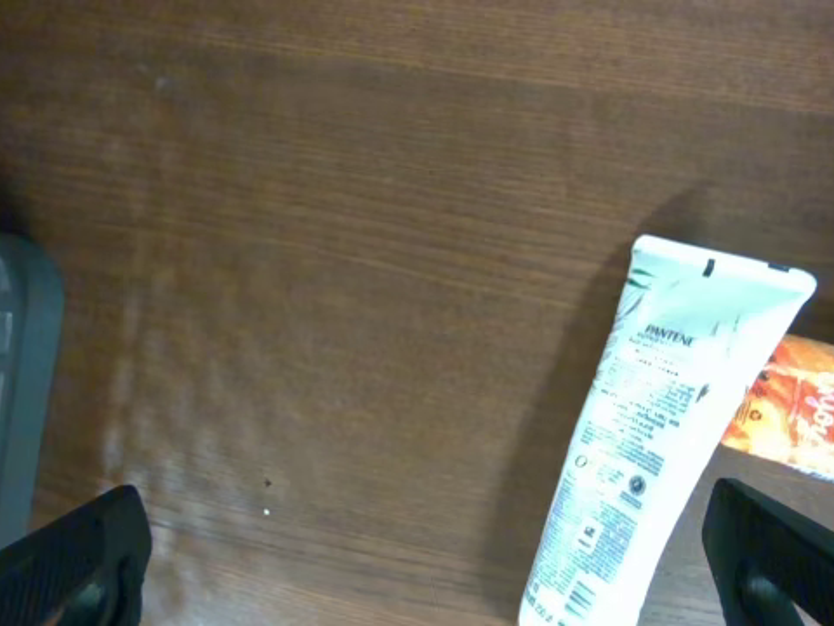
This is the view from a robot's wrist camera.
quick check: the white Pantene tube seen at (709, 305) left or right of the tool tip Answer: Right
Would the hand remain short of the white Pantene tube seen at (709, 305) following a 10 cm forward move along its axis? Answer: Yes
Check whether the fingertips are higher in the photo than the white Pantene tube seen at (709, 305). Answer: No
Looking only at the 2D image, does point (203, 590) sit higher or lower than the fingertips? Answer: Lower
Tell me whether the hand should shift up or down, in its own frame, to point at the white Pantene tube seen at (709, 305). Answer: Down
